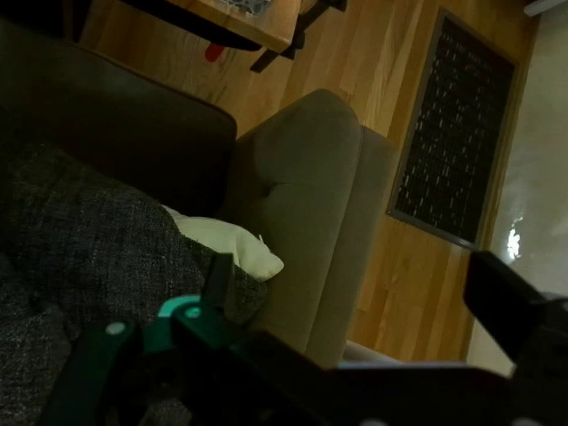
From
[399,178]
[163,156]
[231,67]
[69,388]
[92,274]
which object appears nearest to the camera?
[69,388]

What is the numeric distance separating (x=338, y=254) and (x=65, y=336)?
337mm

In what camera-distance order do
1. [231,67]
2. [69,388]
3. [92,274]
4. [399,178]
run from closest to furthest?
[69,388], [92,274], [231,67], [399,178]

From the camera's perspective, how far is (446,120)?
1.65 metres

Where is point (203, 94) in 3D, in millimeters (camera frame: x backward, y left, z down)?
(-1221, 229, -333)

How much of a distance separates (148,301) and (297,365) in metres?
0.38

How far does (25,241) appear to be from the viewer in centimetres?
43.3

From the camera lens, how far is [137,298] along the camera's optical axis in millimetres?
429

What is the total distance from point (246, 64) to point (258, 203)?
823mm

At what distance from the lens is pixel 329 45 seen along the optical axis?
1.41 metres

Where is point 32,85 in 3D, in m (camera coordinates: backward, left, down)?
(-0.629, 0.370, -0.188)

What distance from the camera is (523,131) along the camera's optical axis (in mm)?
1759

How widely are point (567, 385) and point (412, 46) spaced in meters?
1.67

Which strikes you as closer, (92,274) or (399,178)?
(92,274)

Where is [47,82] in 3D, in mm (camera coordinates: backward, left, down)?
(-638, 353, -195)

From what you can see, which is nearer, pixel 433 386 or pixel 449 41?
pixel 433 386

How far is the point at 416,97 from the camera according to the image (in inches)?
62.25

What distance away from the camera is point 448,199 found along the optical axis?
1.65 meters

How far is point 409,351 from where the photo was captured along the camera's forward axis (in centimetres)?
154.2

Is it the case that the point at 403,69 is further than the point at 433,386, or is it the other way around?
the point at 403,69

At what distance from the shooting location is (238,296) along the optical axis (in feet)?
1.56

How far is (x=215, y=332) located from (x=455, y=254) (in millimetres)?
1686

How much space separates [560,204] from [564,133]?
270 mm
